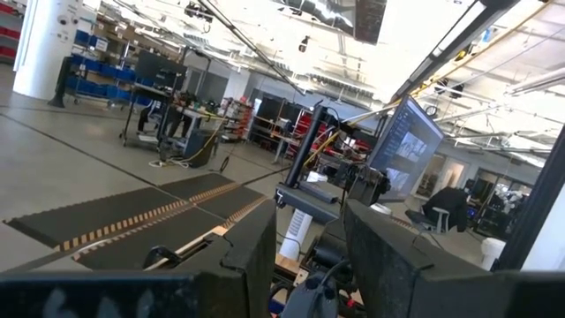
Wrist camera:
Depth check: which is nearer the camera, the surface at (342, 276) or the surface at (213, 48)? Use a full sentence.
Of the two, the surface at (342, 276) and the surface at (213, 48), the one nearest the camera is the surface at (342, 276).
I'm trying to tell which is farther from the camera, the surface at (165, 262) or the surface at (15, 223). Use a full sentence.
Of the surface at (165, 262) and the surface at (15, 223), the one farther from the camera is the surface at (15, 223).
In this image, is the surface at (496, 212) over 10 meters away from the camera?
No
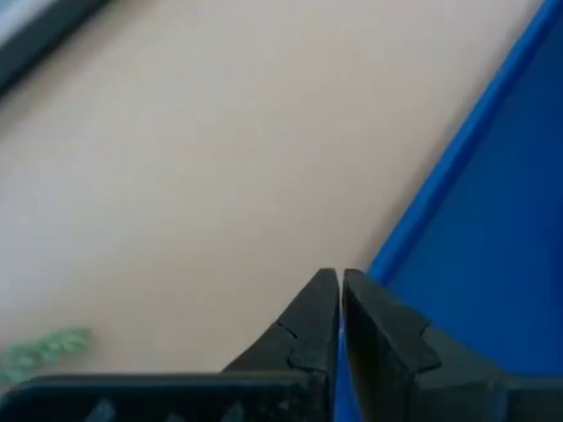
In this image, is the surface at (265, 294) over 0.6 meters away from the camera?
No
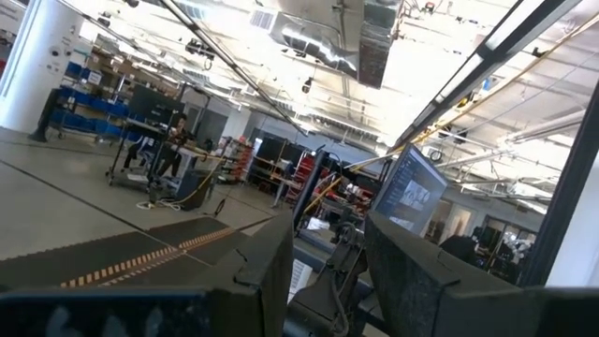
In this image, is the surface at (522, 200) over 3 meters away from the camera?
Yes
